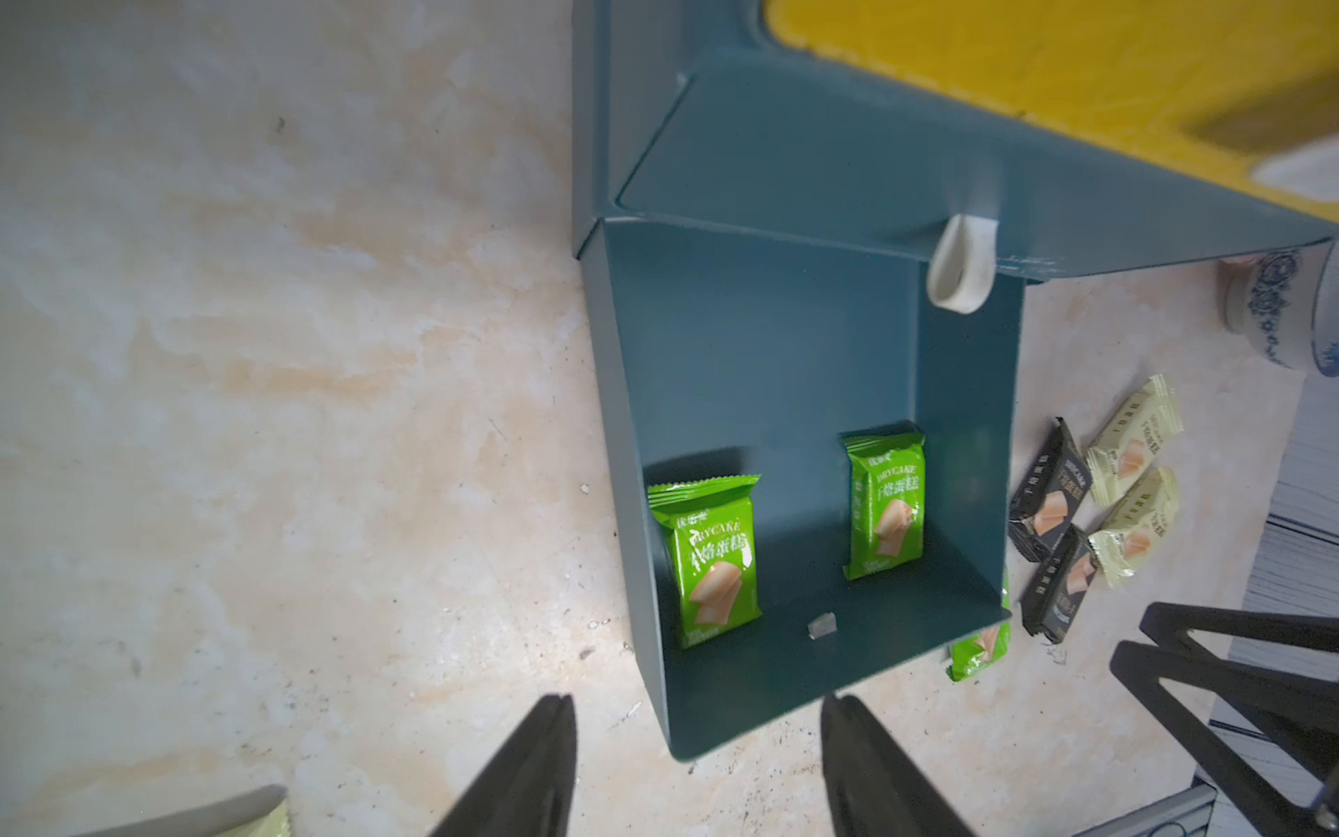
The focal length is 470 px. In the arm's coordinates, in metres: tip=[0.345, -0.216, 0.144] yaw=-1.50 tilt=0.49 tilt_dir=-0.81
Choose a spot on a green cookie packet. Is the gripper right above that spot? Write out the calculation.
Green cookie packet: at (704, 513)
Spot straight below the gripper: (566, 500)
Offset right in the image ~ 0.053 m
Offset up in the image ~ -0.001 m
Image right, in the arm's axes = (cos(yaw), sin(yaw)) = (cos(-1.50), sin(-1.50)) = (0.071, -0.997)
Image up, in the arm's axes = (-sin(yaw), cos(yaw)) = (0.997, 0.071)
Move = offset right * image right + offset up * image up = 0.053 * (0.071, -0.997) + (-0.001) * (0.997, 0.071) = (0.003, -0.053) m
Goal = tip + move = (0.345, -0.216) + (0.003, -0.053) = (0.348, -0.269) m
Length of the move = sqrt(0.003**2 + (-0.053)**2) = 0.053 m
Lined up (within 0.02 m)? 0.053 >= 0.02, so no
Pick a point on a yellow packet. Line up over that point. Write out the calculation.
Yellow packet: at (1146, 423)
Spot straight below the gripper: (566, 500)
Offset right in the image ~ 0.425 m
Offset up in the image ~ 0.014 m
Image right, in the arm's axes = (cos(yaw), sin(yaw)) = (cos(-1.50), sin(-1.50)) = (0.071, -0.997)
Image up, in the arm's axes = (-sin(yaw), cos(yaw)) = (0.997, 0.071)
Move = offset right * image right + offset up * image up = 0.425 * (0.071, -0.997) + 0.014 * (0.997, 0.071) = (0.044, -0.423) m
Goal = tip + move = (0.345, -0.216) + (0.044, -0.423) = (0.389, -0.639) m
Length of the move = sqrt(0.044**2 + (-0.423)**2) = 0.425 m
Already lined up (within 0.02 m)? 0.425 >= 0.02, so no
